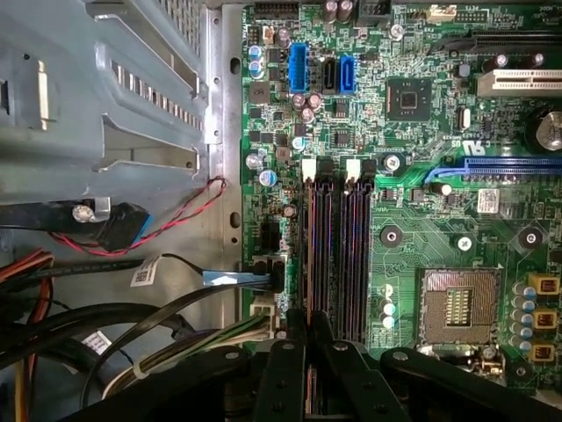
Q1. Based on this photo, what's the distance between the spot at (235, 186) and the motherboard at pixel (413, 149)? Report lengths in m. Format: JSON
A1. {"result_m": 0.097}

Q2. Based on this photo, what's the distance between the spot at (376, 138) and the white latches at pixel (307, 170)? Report lengths in m. Format: JSON
A2. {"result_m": 0.044}

Q3. Based on this photo, what's the distance between the spot at (426, 265) and the spot at (363, 278)? Report lengths in m. Format: JSON
A3. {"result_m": 0.037}

